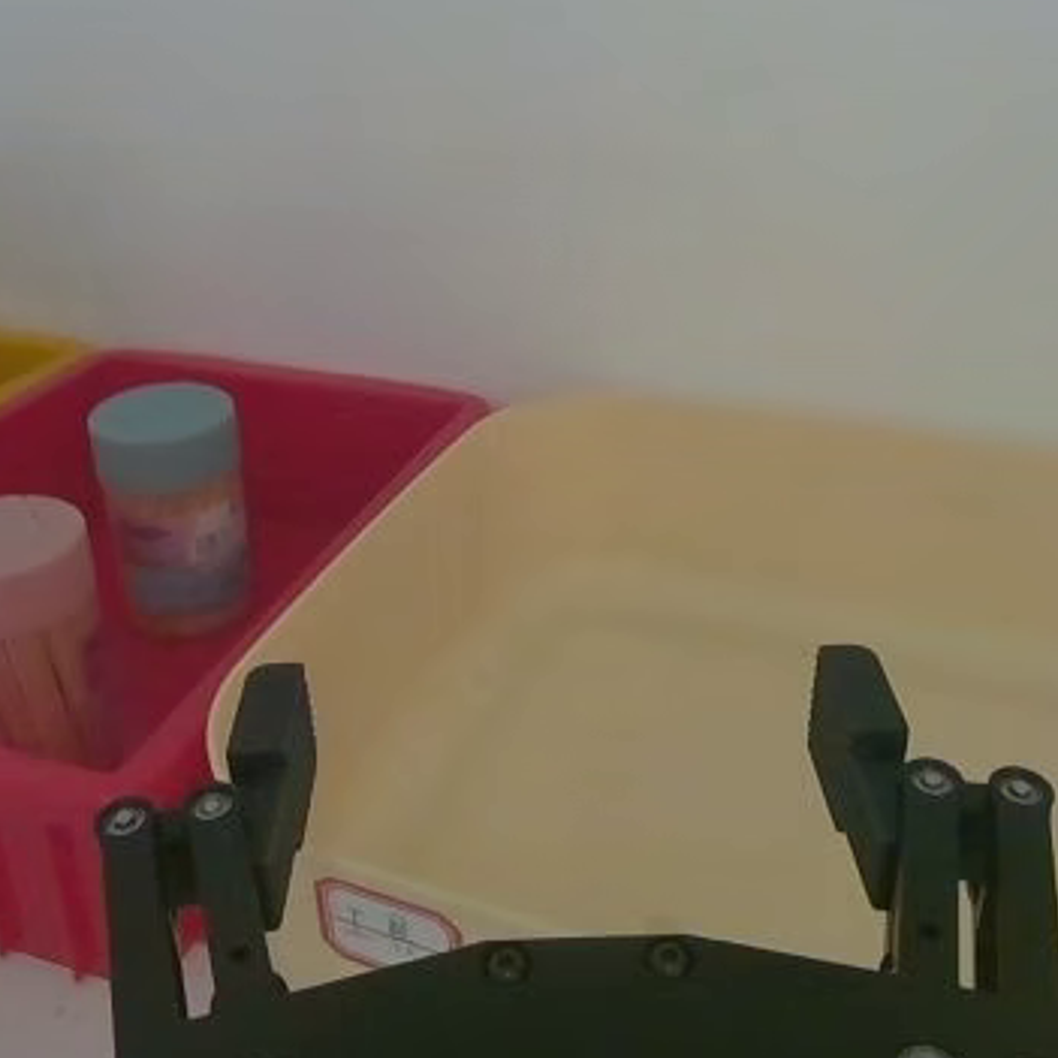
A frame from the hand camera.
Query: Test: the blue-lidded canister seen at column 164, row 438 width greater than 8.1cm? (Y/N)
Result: N.
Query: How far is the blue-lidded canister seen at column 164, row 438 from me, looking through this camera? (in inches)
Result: Around 15.3in.
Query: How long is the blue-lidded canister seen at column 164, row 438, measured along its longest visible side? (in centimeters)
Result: Roughly 8.7cm.
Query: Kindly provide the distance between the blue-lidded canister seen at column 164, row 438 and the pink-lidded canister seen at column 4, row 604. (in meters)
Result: About 0.090m.
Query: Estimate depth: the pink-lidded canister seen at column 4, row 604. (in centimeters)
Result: It's roughly 31.3cm from the lens.
